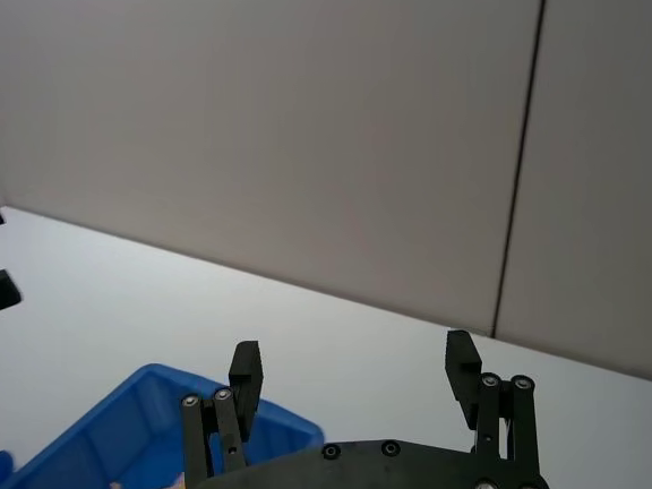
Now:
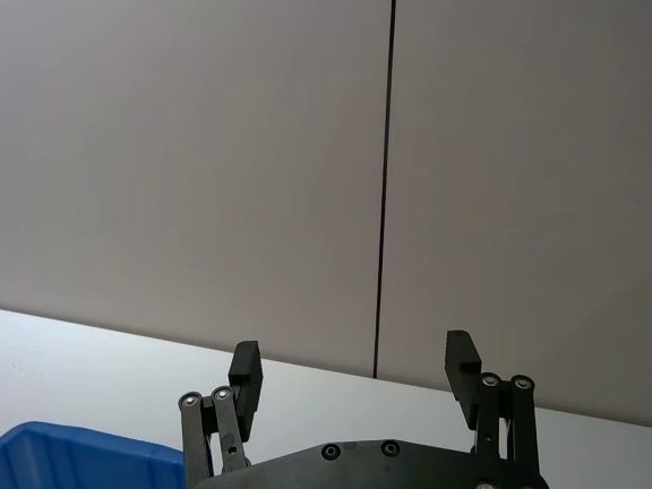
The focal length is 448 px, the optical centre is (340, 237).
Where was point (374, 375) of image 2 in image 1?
[492, 333]
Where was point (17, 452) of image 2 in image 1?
[144, 390]
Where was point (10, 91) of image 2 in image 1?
[120, 26]
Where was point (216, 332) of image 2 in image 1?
[324, 276]
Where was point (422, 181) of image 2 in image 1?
[576, 116]
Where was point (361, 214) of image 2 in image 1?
[492, 156]
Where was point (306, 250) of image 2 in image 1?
[423, 196]
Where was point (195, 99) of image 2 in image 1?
[301, 22]
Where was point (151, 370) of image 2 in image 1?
[261, 312]
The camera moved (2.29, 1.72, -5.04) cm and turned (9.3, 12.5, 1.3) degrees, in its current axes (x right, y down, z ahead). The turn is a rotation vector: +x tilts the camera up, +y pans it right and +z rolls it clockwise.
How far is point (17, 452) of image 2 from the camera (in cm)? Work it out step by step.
In image 1: (144, 390)
Lens distortion: small
Without the rotation = (144, 390) rotated by (-9.3, -12.5, -1.3) degrees = (-5, 513)
Shift in y = 513 − 452 = 61 px
Pixels from centre = 513 − 237 = 276 px
Depth = (focal length × move down − pixels from centre × move ahead) / shift = (448 × 1.72 − 276 × (-5.04)) / 61 = (770.56 − (-1391.04)) / 61 = 2161.6 / 61 = 35.4 cm
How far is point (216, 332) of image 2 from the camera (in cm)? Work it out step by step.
In image 1: (324, 276)
Lens distortion: small
Without the rotation = (324, 276) rotated by (-9.3, -12.5, -1.3) degrees = (223, 355)
Shift in y = 355 − 332 = 23 px
Pixels from centre = 355 − 237 = 118 px
Depth = (focal length × move down − pixels from centre × move ahead) / shift = (448 × 1.72 − 118 × (-5.04)) / 23 = (770.56 − (-594.72)) / 23 = 1365.28 / 23 = 59.4 cm
